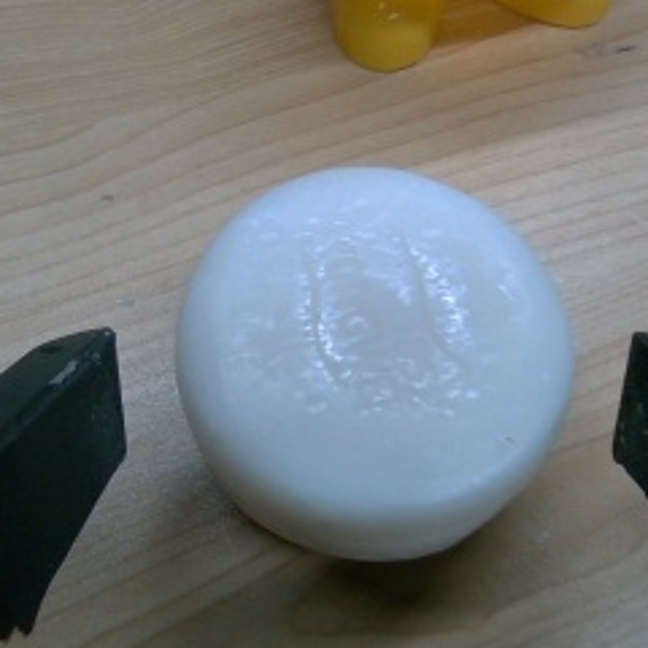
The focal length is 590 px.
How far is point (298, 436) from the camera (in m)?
0.085
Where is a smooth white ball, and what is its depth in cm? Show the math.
Position in the image: (373, 336)
Endpoints: (241, 216), (501, 505)
Apparent size = sqrt((501 - 241)**2 + (505 - 216)**2) = 389 px
Actual size ~ 6.1 cm
Depth = focal length * actual size / apparent size = 590 * 6.1 / 389 = 9.3 cm
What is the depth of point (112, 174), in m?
0.148
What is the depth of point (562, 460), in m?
0.118
